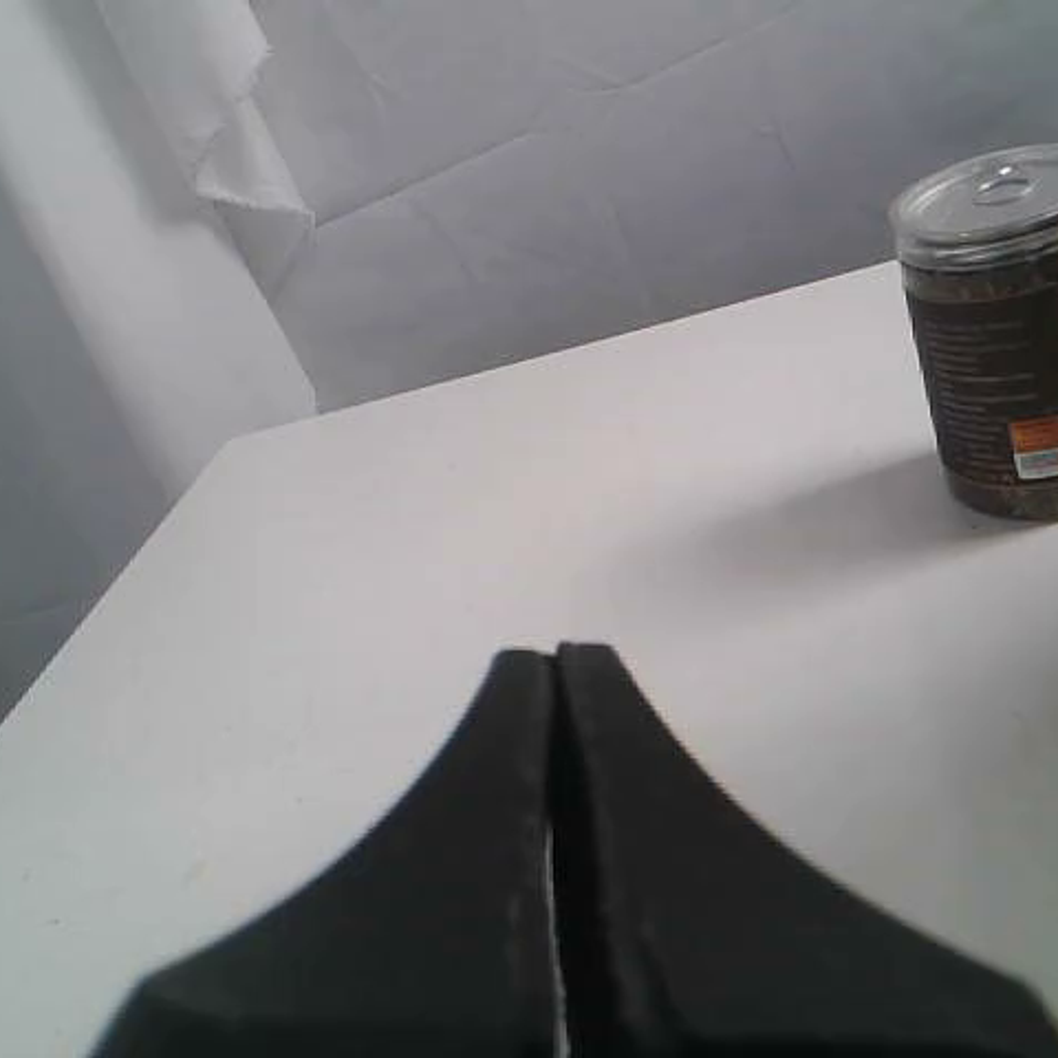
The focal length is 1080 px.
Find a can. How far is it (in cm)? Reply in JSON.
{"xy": [1006, 236], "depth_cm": 34.2}
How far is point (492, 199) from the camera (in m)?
0.78
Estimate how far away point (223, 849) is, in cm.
41.5
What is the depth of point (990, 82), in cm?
71.6
